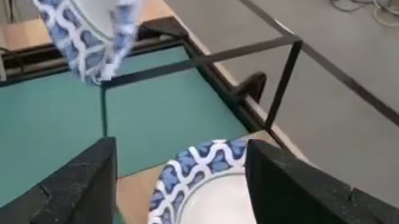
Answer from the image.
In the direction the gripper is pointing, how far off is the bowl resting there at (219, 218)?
199 millimeters

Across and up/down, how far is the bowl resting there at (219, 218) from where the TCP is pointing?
Right: 57 millimeters / down: 187 millimeters

